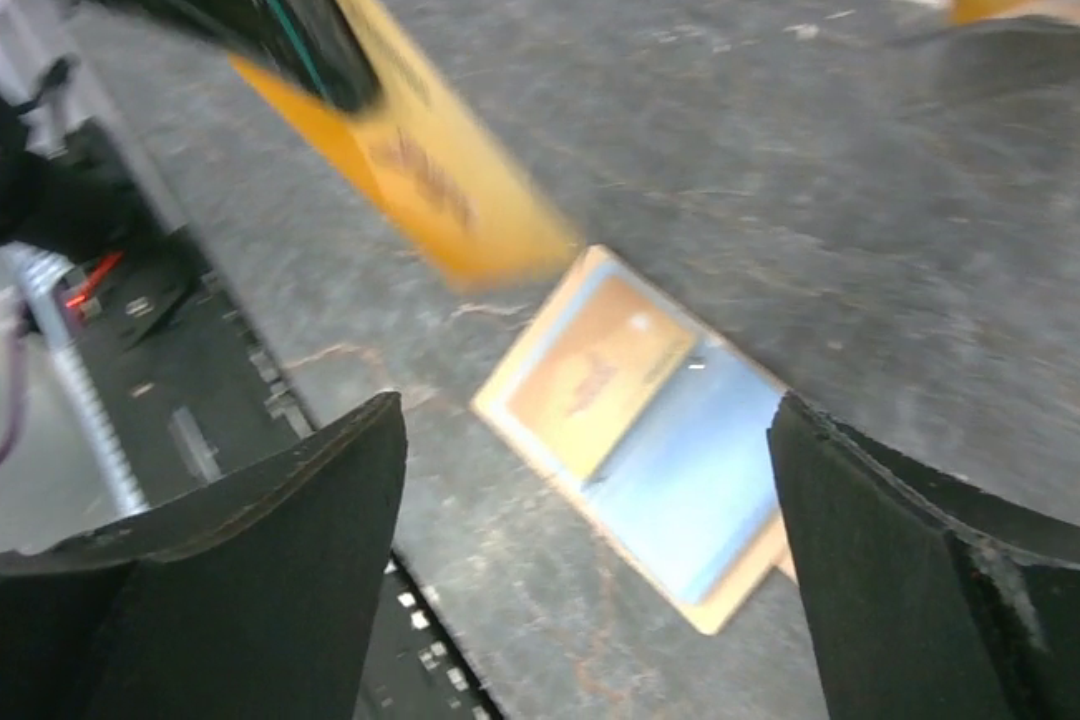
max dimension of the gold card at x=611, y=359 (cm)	8
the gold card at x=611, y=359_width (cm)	6
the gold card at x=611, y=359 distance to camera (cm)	34
